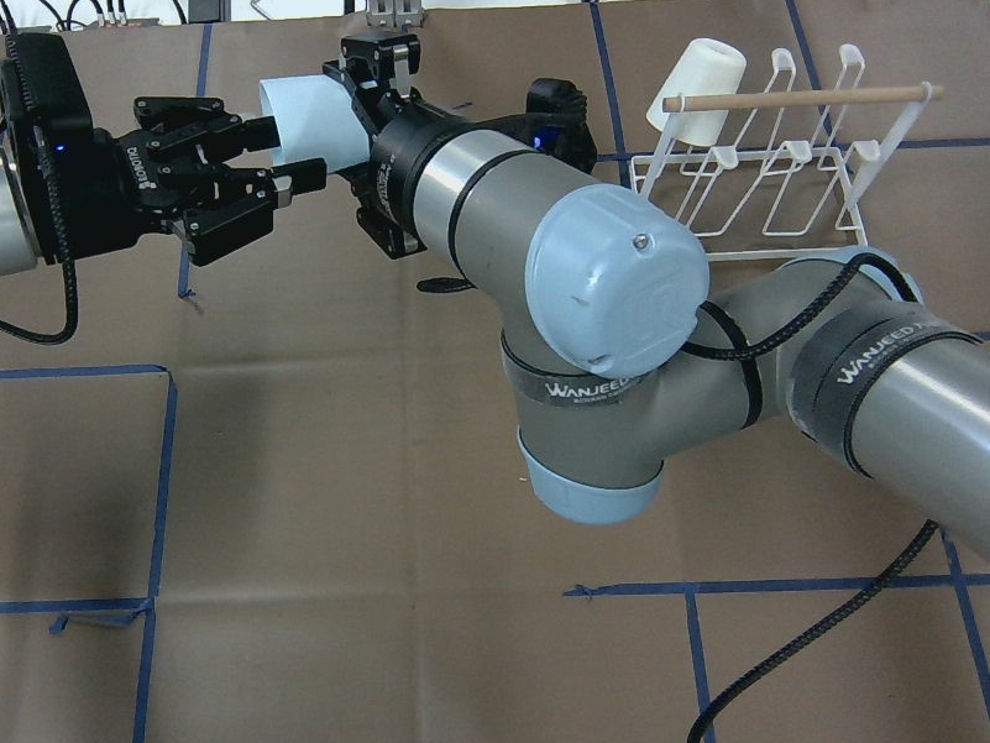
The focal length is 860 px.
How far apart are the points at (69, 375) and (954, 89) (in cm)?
103.8
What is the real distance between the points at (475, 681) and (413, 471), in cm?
19.9
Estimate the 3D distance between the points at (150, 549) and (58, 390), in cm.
20.3
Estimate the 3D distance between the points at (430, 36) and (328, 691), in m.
0.757
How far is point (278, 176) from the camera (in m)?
0.545
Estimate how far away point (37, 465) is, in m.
0.862
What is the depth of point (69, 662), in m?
0.776
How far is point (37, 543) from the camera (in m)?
0.828
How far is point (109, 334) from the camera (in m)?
0.915
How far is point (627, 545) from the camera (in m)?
0.795
